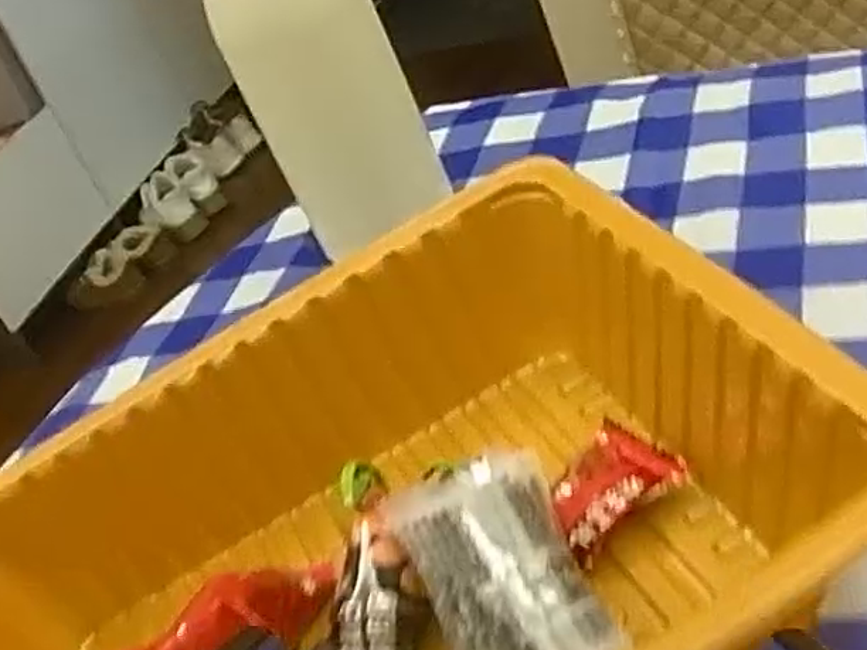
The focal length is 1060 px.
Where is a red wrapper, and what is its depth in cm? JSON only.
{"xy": [622, 472], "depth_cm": 32.3}
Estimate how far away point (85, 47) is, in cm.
217.7
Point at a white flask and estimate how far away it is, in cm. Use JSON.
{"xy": [292, 12], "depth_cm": 40.4}
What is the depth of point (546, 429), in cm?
36.7
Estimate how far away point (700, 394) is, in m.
0.310
